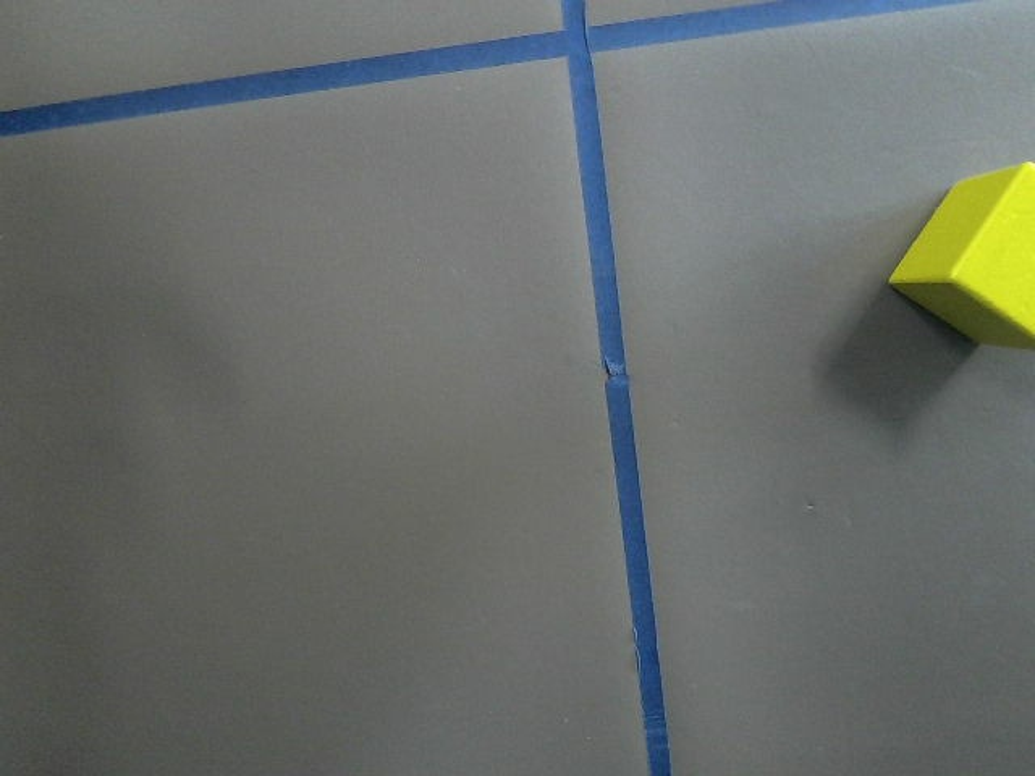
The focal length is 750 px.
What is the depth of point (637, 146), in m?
0.306
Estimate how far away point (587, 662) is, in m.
0.334
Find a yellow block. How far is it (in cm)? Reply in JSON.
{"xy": [967, 267], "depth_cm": 26.6}
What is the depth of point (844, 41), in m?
0.299
